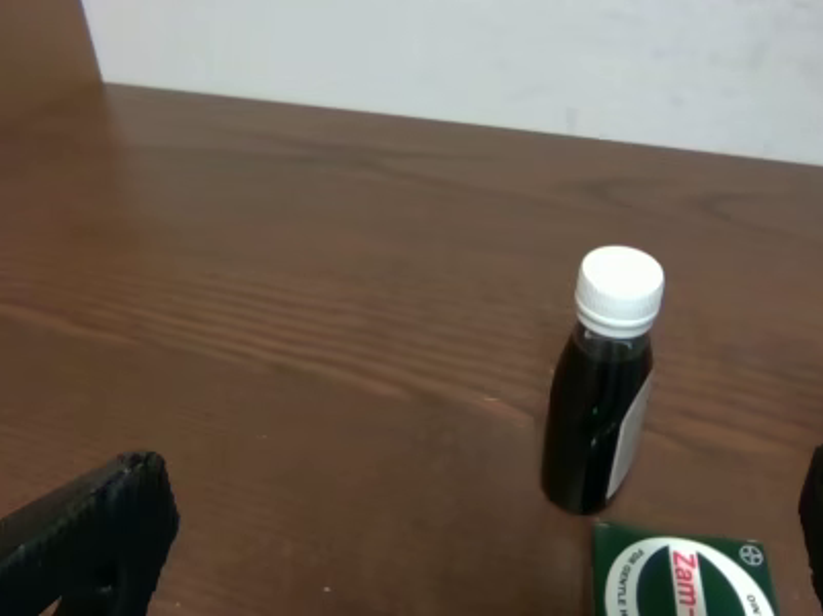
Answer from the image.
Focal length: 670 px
Prompt: If this photo were mirrored horizontally, on which side of the dark bottle located at [602, 372] would the gripper appear, right or left?
A: left B: right
Response: B

Prompt: Of right or left, which half of the picture lacks the white cap located at [620, 276]?
A: right B: left
Response: B

